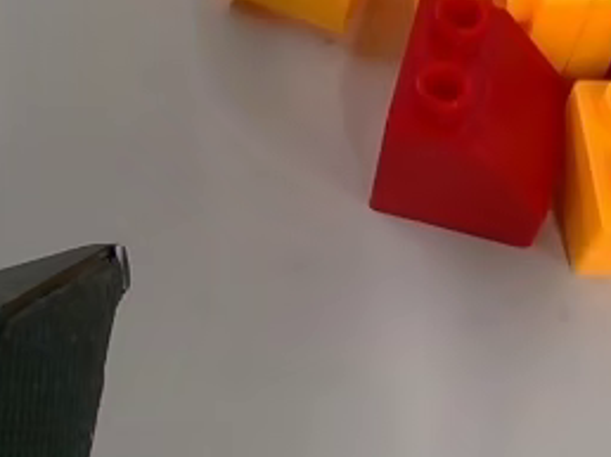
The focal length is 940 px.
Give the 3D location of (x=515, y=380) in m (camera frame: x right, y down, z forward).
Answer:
(0.036, 0.026, 0.159)

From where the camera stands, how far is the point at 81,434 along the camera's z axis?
3.67 inches

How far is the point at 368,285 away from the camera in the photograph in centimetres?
16.6

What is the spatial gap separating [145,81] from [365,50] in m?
0.04

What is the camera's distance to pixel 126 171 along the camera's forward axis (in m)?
0.17

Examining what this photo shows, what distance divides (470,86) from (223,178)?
0.05 m

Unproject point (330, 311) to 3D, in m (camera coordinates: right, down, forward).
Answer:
(0.005, 0.014, 0.163)

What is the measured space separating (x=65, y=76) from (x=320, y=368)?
0.251 feet

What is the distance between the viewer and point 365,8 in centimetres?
19.3

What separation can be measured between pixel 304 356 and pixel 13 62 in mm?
82

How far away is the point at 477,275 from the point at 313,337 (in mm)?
32

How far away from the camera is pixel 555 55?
16.8 cm

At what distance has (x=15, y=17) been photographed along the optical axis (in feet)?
0.63

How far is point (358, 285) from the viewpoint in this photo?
16.6 cm

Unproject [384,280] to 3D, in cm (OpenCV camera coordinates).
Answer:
(1.4, 0.9, 16.7)

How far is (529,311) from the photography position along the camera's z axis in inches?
6.46

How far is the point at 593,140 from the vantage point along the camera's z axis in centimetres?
15.8

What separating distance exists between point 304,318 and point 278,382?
1.2 cm
